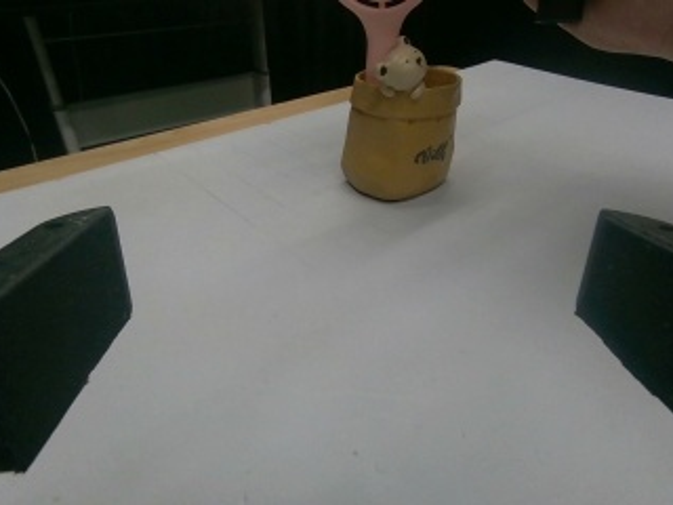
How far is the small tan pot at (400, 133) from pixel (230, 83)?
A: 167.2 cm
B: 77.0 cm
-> A: 167.2 cm
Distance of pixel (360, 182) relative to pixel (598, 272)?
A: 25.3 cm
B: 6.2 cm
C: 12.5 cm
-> A: 25.3 cm
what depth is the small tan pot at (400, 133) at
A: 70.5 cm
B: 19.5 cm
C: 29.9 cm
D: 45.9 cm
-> C: 29.9 cm
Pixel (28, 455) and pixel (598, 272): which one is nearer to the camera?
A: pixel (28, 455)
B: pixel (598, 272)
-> A: pixel (28, 455)
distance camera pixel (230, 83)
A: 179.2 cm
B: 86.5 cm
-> A: 179.2 cm
